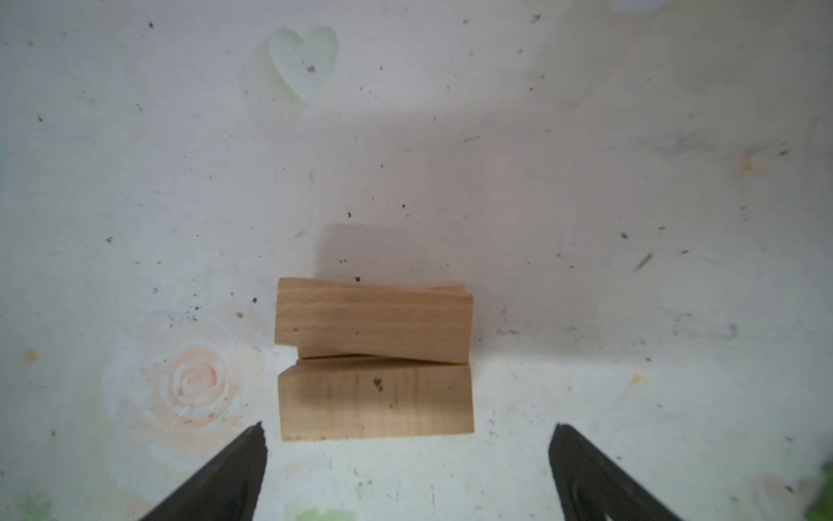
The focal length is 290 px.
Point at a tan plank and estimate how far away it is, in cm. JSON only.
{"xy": [342, 398], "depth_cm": 11.2}
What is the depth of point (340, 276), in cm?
14.0
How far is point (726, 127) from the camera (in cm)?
13.1
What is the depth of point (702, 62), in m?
0.131
